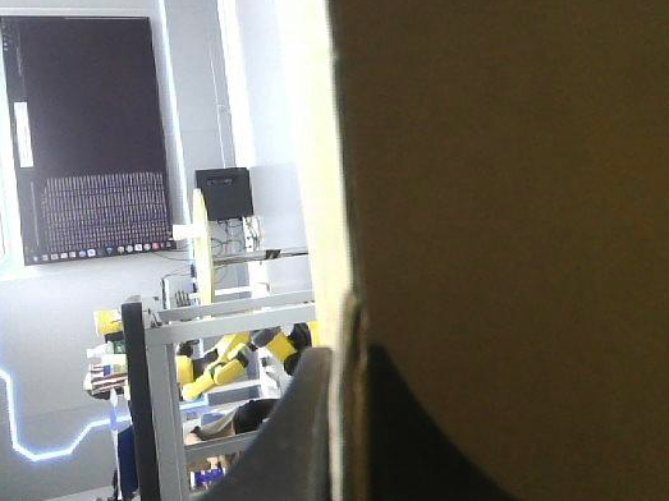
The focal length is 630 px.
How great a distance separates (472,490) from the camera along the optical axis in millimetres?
73

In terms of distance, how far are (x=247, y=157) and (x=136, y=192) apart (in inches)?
32.73

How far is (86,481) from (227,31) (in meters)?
3.404

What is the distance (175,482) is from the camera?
5.509ft

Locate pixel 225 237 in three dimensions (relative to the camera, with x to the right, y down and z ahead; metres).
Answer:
(-0.796, -0.100, 4.636)

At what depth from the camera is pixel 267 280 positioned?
191.58 inches

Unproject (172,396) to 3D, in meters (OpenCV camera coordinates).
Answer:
(-0.420, 0.379, 1.664)

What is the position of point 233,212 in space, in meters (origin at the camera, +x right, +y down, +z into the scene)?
(-0.740, -0.278, 4.630)

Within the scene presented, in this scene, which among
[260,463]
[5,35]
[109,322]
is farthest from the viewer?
[5,35]

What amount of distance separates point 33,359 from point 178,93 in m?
2.112

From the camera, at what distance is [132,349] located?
62.81 inches

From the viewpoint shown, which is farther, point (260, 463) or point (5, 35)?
point (5, 35)

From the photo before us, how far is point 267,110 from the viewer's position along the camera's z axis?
4.273 m

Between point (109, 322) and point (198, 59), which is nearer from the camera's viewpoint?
point (109, 322)

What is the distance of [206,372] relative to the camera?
11.336ft

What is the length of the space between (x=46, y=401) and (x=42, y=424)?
163 millimetres

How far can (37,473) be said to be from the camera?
4.542 m

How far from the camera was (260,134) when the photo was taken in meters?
4.434

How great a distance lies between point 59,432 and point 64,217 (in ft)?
4.968

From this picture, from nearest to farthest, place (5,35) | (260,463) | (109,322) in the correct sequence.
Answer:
(260,463)
(109,322)
(5,35)

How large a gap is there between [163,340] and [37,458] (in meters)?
3.541

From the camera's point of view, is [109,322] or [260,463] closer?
[260,463]

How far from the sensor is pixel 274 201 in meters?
4.397
